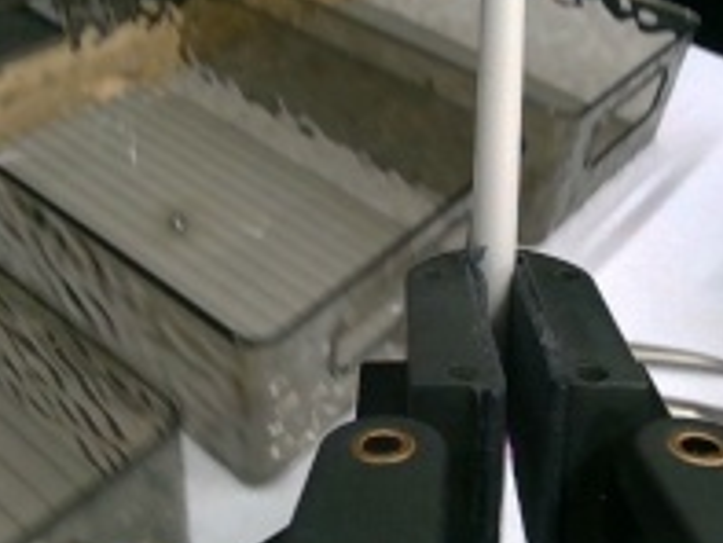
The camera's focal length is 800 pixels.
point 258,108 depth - 417 millimetres
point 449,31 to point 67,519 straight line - 427 millimetres
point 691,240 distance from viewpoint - 401 millimetres
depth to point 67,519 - 189 millimetres
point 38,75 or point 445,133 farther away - Point 38,75
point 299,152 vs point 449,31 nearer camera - Point 299,152
